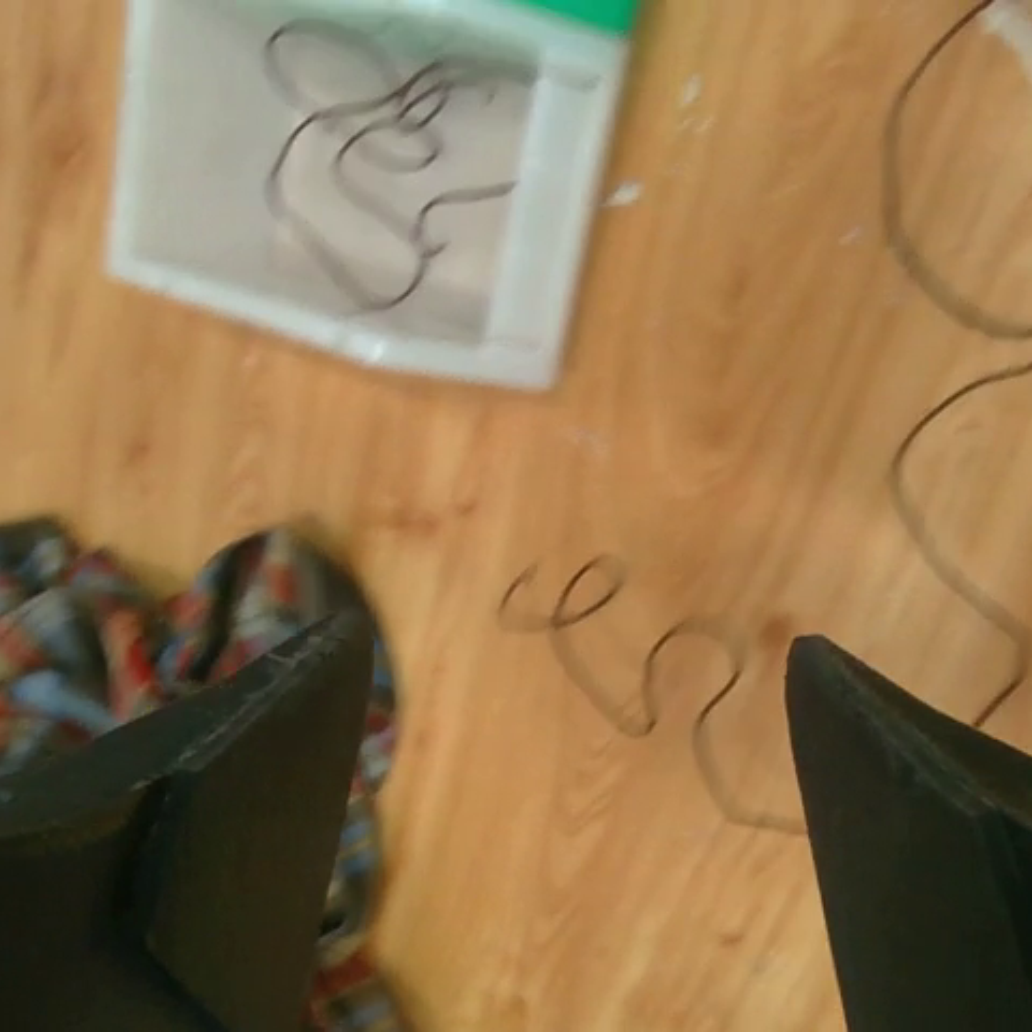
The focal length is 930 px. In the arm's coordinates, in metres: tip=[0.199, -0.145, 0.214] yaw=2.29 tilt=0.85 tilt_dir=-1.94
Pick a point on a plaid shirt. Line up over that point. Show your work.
Plaid shirt: pixel (41, 650)
Going straight down, the gripper lands at: (851, 507)
Gap right in the picture ≈ -0.381 m
Gap up in the picture ≈ -0.097 m
Picture right, in the arm's axes = (cos(yaw), sin(yaw)) = (cos(2.29), sin(2.29)) = (-0.659, 0.752)
Picture up, in the arm's axes = (-sin(yaw), cos(yaw)) = (-0.752, -0.659)
Move = gap right × picture right + gap up × picture up = -0.381 × (-0.659, 0.752) + (-0.097) × (-0.752, -0.659) = (0.324, -0.223) m
New position = tip + move = (0.199, -0.145) + (0.324, -0.223) = (0.523, -0.368) m
Length of the move = √(0.324² + (-0.223)²) = 0.393 m
Lined up already (within 0.02 m)? 0.393 ≥ 0.02, so no
